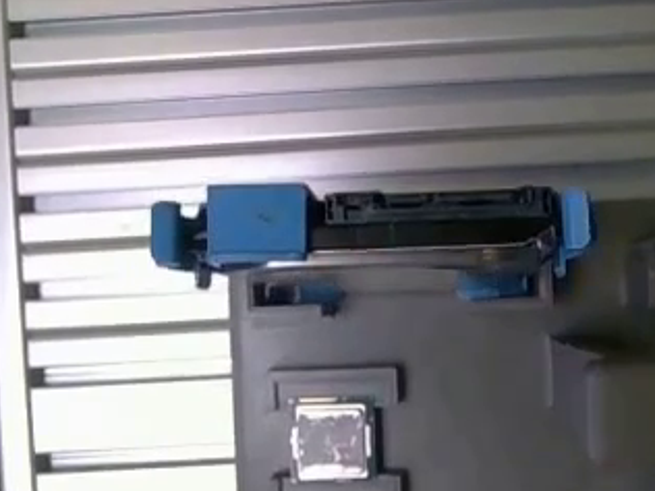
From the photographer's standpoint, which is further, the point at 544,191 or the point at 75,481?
the point at 75,481

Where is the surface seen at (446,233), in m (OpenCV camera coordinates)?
(0.032, -0.003, 0.217)

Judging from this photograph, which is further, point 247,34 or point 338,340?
point 247,34

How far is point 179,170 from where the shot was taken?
389mm

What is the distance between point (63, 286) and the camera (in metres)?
0.39

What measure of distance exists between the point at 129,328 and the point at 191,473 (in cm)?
7.2

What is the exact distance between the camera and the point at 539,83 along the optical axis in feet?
1.21

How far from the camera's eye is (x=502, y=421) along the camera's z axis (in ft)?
1.16

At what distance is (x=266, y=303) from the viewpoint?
0.34m

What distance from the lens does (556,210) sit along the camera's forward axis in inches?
8.40

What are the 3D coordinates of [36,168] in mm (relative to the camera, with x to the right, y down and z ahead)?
(-131, -34, 397)

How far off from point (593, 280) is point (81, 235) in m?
0.23

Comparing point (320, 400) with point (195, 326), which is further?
point (195, 326)

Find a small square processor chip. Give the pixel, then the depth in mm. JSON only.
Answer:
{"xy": [326, 442], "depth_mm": 352}

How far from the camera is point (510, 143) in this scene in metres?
0.37

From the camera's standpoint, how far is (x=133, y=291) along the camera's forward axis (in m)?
0.39

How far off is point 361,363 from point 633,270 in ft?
0.41

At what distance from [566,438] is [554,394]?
0.02m
